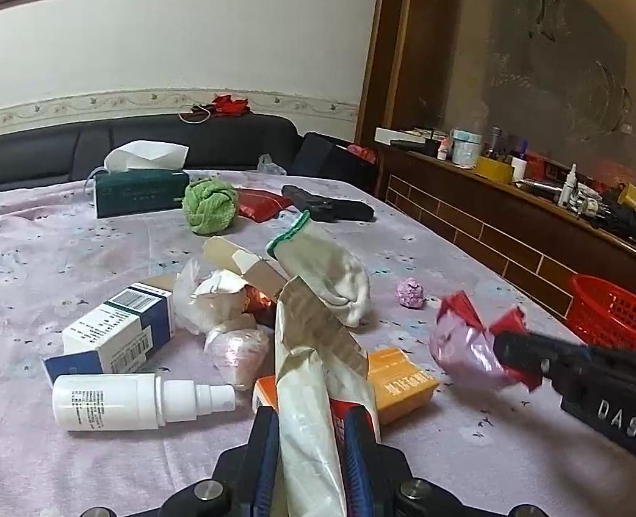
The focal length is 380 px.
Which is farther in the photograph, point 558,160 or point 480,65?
point 480,65

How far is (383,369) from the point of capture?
215mm

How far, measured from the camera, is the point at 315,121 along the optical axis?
1.855 m

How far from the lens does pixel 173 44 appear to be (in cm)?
147.2

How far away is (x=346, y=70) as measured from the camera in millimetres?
1811

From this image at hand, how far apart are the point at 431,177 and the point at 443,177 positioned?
6.4cm

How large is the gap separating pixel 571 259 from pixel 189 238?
2.489 feet

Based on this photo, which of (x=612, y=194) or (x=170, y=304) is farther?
(x=612, y=194)

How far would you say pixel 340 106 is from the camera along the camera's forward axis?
1.873 meters

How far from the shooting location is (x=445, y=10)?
1.311 metres

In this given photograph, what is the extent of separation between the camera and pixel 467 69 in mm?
1283

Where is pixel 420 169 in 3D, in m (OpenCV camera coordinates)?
(0.339, -0.304, 1.209)

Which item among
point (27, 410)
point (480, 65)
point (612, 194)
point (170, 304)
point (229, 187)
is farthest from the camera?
point (480, 65)

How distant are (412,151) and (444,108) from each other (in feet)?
1.301

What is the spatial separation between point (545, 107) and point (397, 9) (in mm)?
918

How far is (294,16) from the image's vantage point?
5.273ft

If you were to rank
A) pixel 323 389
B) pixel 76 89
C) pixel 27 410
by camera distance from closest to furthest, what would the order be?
1. pixel 323 389
2. pixel 27 410
3. pixel 76 89

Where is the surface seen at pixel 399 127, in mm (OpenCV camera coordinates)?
(330, -545, 1459)

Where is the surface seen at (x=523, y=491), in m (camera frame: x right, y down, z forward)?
(0.120, 0.126, 0.159)

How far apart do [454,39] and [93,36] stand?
1.595m

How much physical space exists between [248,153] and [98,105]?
0.777 metres

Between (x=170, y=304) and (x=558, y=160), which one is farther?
(x=558, y=160)

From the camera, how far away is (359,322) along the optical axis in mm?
308
